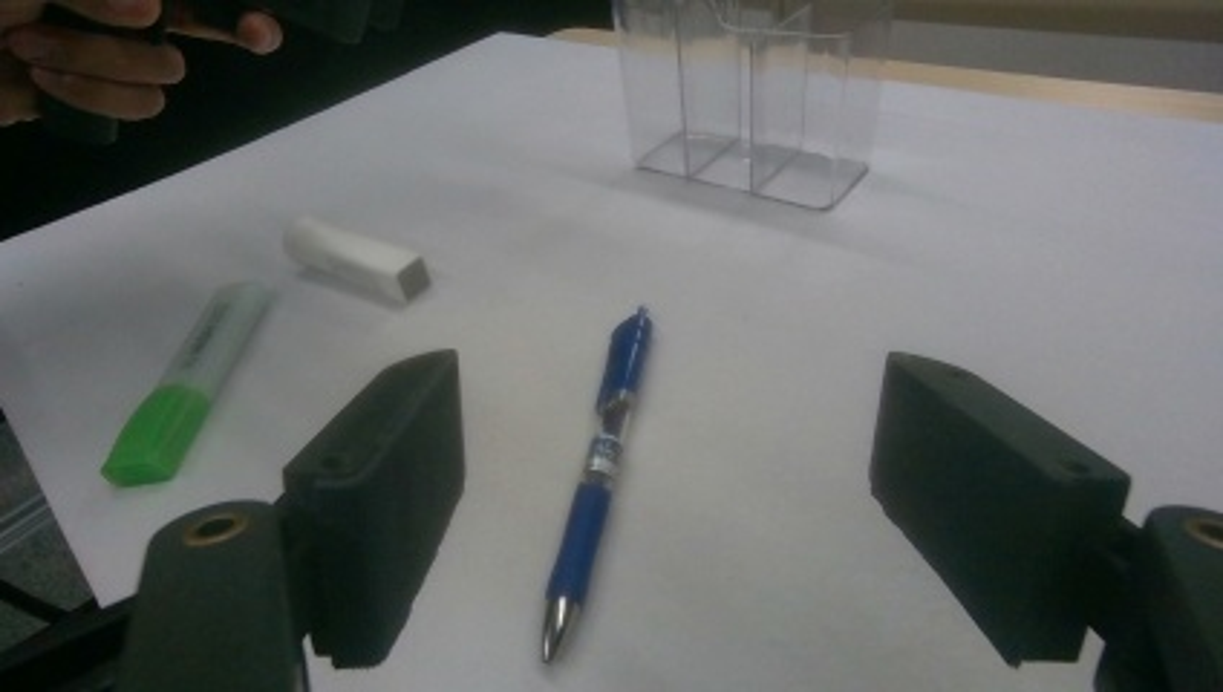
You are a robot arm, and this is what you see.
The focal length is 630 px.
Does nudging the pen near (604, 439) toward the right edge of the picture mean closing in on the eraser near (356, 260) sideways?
no
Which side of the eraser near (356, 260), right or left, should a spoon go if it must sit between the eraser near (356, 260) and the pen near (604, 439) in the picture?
right
